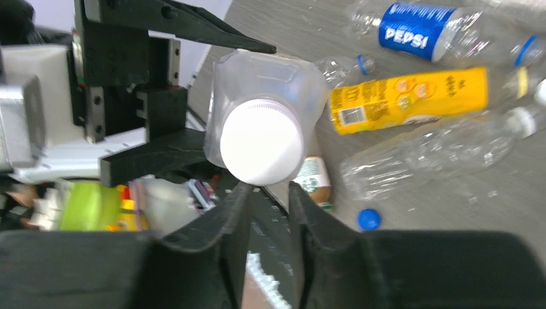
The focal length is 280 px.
1. In the wrist camera's frame, what's the left/right, up/down and forward/back translation from the bottle at pixel [270, 87] to the blue cap at pixel [368, 219]? [cm]
12.9cm to the right; 12.3cm down; 22.4cm forward
2. When the blue cap at pixel [368, 219] is moved to the white cap at pixel [262, 147], does it go right or left in the photo?
Left
3. Look at the white cap at pixel [262, 147]. Is the blue cap at pixel [368, 219] closer to the camera than that, or farther?
Farther
